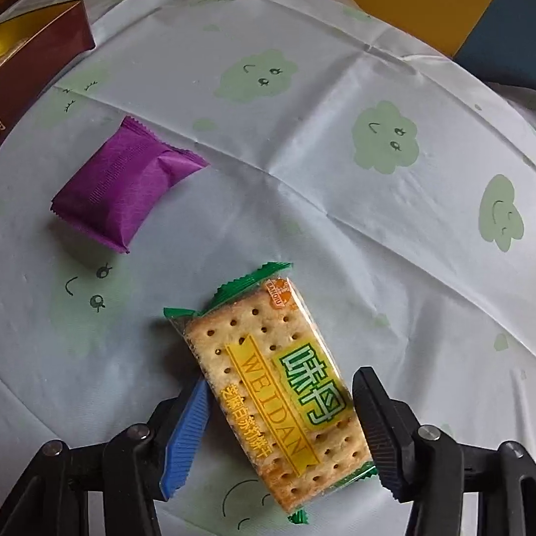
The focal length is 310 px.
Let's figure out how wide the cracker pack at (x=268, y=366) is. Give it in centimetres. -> I'd estimate 4.7 cm.
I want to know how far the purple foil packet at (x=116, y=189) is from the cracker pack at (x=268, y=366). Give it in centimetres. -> It's about 9.6 cm.
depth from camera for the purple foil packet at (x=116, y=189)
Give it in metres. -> The purple foil packet at (x=116, y=189) sits about 0.110 m away.
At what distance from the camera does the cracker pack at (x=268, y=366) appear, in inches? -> 4.5 in from the camera.
